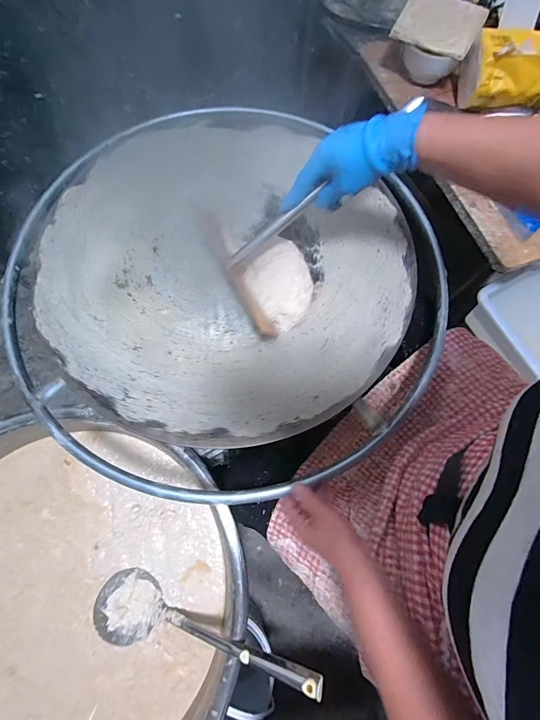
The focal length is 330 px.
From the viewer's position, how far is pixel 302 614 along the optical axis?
0.861 metres

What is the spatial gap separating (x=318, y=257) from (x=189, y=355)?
0.248 meters

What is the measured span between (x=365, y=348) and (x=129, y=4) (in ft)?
2.788

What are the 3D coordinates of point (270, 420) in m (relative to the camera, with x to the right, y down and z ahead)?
(0.000, 0.080, 0.443)

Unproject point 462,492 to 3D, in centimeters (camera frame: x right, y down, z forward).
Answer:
(19.6, 13.4, 34.4)

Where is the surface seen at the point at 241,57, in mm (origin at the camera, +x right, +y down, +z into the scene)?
(-71, -762, 833)

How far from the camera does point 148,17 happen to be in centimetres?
71.2

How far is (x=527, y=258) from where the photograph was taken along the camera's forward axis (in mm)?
550

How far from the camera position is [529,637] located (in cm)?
19.3

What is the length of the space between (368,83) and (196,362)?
27.95 inches

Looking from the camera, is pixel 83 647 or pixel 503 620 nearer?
pixel 503 620

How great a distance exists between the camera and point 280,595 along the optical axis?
0.872m

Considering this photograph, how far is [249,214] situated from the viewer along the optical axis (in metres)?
0.538

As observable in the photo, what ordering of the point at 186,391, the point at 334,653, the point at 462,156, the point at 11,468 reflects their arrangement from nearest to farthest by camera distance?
the point at 462,156 → the point at 186,391 → the point at 11,468 → the point at 334,653

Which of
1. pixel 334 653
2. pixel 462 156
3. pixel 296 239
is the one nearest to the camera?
pixel 462 156

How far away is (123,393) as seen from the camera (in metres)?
0.448

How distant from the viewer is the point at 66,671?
538 millimetres

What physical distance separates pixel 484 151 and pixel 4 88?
96.5cm

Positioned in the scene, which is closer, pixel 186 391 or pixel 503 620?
pixel 503 620

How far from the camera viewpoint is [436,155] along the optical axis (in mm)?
344

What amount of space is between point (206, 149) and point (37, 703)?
927 mm

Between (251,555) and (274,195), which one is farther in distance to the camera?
(251,555)

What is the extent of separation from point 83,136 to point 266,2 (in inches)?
21.66
